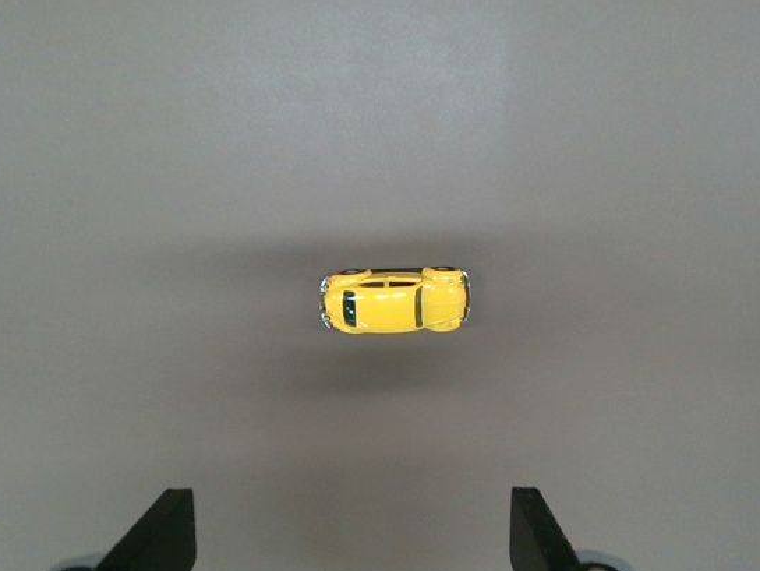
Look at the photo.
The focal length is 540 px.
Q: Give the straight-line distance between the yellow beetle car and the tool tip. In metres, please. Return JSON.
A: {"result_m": 0.23}
